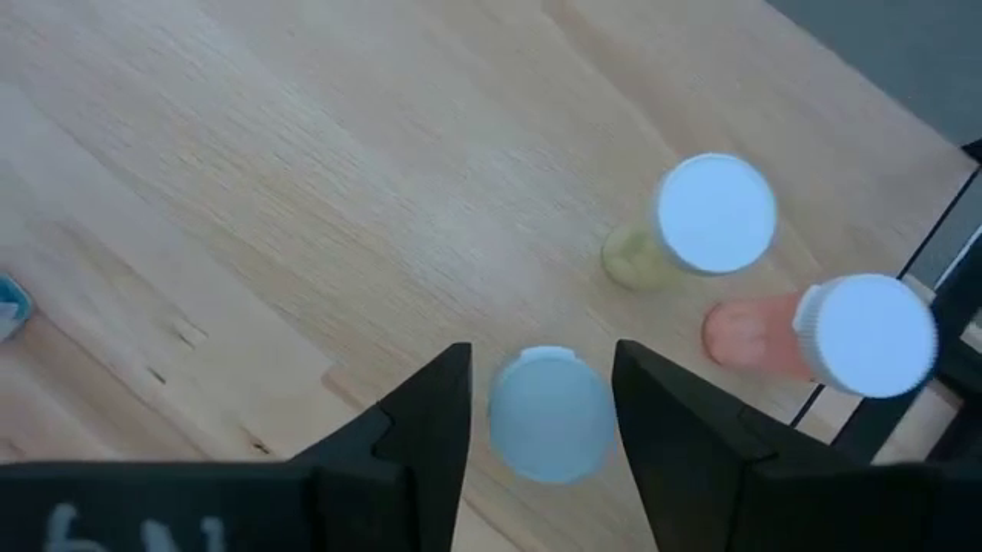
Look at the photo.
Operator: Split the photo with one vertical cut so the pale-blue-capped bottle seen at x=548, y=413 and the yellowish bottle seen at x=698, y=223 land in different parts: is the yellowish bottle seen at x=698, y=223 in the right or left part?
Robot: right
Operator: Which side should I shove the yellowish bottle seen at x=698, y=223 from, right or left, so it slides out of the frame across the closer side edge?
Robot: left
Operator: If a wiper moved rightward across the whole photo, which would it pass later, the reddish bottle seen at x=837, y=333 or the pale-blue-capped bottle seen at x=548, y=413?
Robot: the reddish bottle
